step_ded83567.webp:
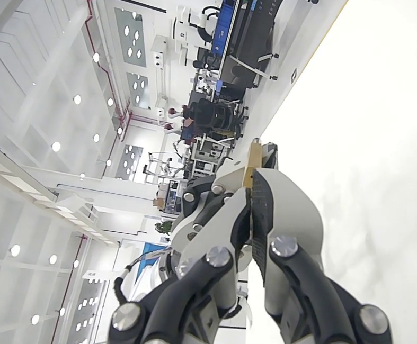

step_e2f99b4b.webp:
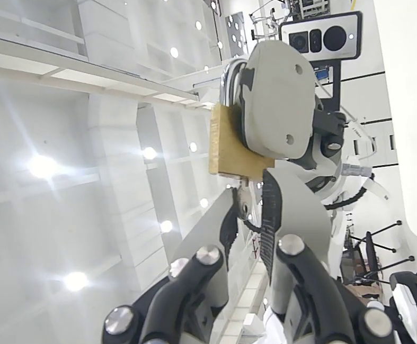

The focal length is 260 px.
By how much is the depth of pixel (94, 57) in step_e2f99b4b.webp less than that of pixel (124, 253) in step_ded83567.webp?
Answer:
2.92 m
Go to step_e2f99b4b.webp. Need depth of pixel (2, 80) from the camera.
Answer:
2.80 m
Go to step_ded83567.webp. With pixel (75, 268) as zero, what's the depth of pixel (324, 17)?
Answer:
-4.19 m
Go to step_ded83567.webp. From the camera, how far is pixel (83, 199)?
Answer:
5.05 m
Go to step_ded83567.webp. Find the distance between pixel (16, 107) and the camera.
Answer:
3.85 m
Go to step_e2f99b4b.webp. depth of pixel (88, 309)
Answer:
3.32 m
